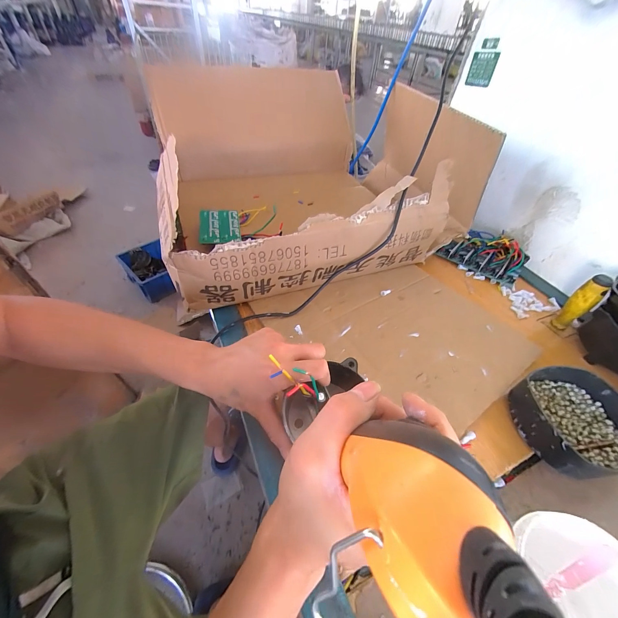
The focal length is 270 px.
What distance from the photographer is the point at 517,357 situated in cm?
42.1

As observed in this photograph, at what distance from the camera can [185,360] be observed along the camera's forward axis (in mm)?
290

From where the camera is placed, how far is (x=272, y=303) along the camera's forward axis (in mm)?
470

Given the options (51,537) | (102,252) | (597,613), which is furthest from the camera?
(102,252)

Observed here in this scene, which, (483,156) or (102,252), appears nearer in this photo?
(483,156)

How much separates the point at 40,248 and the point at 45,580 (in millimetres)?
2056

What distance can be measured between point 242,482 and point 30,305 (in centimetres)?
85.9

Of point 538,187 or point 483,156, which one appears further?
point 538,187

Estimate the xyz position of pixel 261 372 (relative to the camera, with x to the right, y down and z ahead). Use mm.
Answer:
(-46, 62, 267)

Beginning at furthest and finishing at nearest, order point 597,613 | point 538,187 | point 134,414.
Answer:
1. point 538,187
2. point 134,414
3. point 597,613

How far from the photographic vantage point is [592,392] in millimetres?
359

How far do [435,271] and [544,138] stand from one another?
12.09 inches

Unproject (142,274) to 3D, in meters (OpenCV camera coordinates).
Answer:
(-0.872, -0.180, 1.438)

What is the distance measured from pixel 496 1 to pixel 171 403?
99.4cm

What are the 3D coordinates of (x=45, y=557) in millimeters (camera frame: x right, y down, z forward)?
(-324, 305, 338)

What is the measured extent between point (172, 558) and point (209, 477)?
0.692ft

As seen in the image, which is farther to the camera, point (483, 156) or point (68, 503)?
point (483, 156)

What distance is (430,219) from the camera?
1.526ft

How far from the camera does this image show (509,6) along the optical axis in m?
0.521

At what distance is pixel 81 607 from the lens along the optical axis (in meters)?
0.318

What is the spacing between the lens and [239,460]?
959 mm

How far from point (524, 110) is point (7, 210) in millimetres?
2456

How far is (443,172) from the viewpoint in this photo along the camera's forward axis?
431 mm
